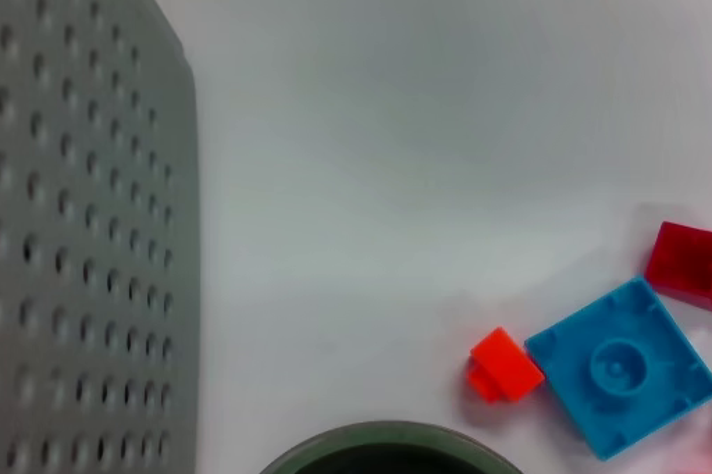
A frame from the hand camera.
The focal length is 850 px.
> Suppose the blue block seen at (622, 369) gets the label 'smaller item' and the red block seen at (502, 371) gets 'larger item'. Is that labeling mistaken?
yes
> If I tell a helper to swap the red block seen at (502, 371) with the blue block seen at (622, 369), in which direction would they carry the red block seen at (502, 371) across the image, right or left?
right
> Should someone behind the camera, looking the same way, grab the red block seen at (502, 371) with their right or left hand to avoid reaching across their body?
right
